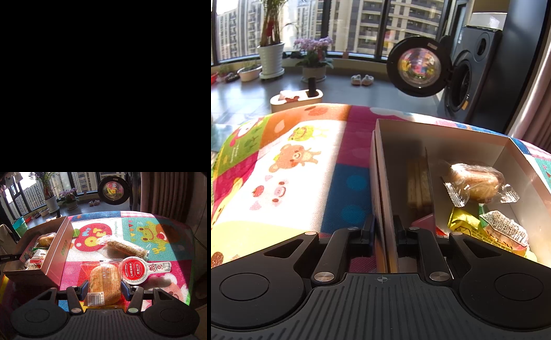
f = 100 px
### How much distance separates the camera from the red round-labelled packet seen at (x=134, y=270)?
17.2 cm

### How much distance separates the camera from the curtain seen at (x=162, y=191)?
35.5 cm

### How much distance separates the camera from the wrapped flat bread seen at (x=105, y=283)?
12.3 cm

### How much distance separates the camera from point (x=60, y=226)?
22.7 cm

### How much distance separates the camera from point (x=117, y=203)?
133.6 cm

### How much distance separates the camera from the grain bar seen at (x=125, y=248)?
21.0 cm

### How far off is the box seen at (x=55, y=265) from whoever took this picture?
19.1 cm

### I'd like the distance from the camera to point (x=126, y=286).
10.6 cm

